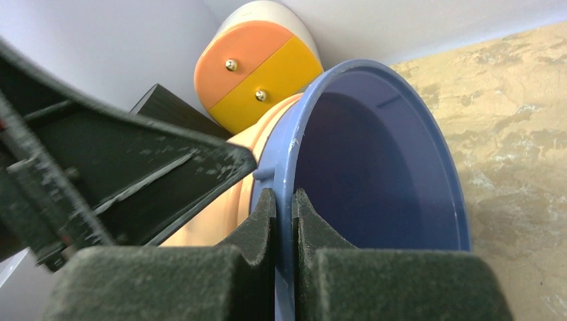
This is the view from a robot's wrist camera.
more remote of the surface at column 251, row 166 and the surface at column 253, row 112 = the surface at column 253, row 112
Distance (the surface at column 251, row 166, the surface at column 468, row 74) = 401 millimetres
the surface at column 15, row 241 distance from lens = 124 millimetres
